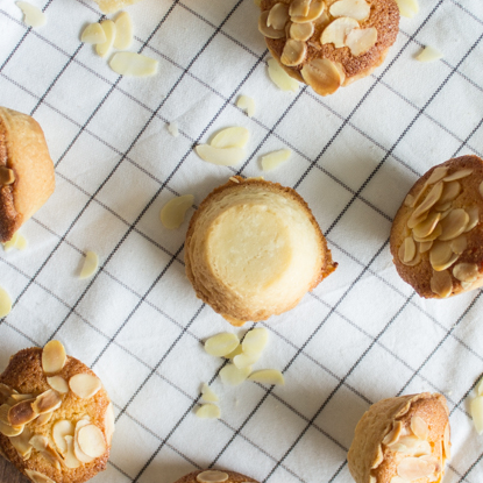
How wide is the pale cream pastry at pixel 254,250 from the gripper's point of view? Answer in inches. Format: JSON -> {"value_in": 2.3}
how far away is the almond-topped pastry at pixel 50,417 from the camera in this shot
Answer in inches. Format: JSON -> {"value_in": 12.6}
